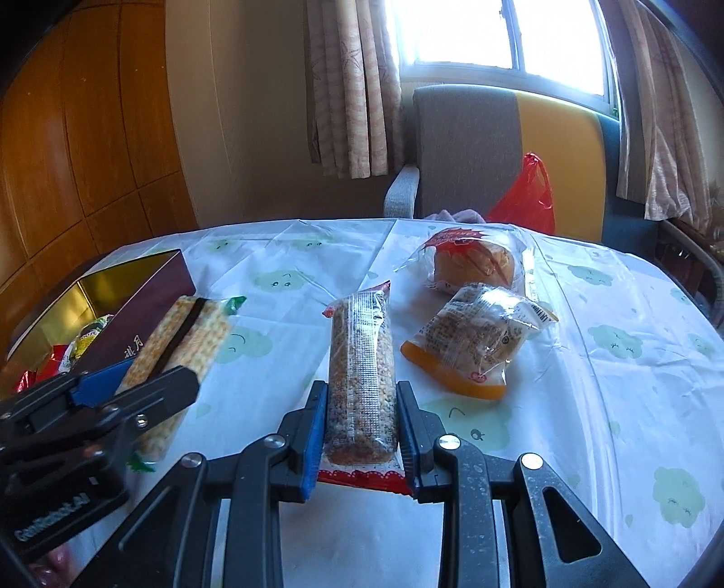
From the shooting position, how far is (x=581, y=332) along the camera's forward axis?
7.08 inches

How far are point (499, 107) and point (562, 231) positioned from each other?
1.691ft

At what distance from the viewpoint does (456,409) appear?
148 millimetres

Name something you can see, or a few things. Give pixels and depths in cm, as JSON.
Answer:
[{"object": "red-printed wrap", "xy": [473, 265], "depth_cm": 20.5}, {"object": "red plastic bag", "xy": [525, 194], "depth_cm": 49.8}, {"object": "long grain bar", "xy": [362, 375], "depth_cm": 11.0}]

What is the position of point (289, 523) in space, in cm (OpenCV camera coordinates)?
(-3.3, 9.7, 10.1)

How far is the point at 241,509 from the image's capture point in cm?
4.9

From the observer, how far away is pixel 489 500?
51 mm

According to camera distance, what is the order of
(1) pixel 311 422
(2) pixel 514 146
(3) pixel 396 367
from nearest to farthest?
(1) pixel 311 422
(3) pixel 396 367
(2) pixel 514 146

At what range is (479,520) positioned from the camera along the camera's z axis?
45 mm

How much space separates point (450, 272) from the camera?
21.8 cm

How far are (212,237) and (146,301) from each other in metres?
0.29

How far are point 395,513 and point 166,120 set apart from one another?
2.09m

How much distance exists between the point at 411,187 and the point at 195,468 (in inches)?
28.03

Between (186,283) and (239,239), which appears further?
(239,239)

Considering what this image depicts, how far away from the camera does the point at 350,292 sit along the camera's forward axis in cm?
25.2

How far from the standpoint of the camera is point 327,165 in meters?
1.00

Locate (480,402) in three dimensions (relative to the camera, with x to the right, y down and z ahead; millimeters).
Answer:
(72, 52, 149)

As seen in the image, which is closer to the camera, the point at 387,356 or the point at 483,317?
the point at 387,356
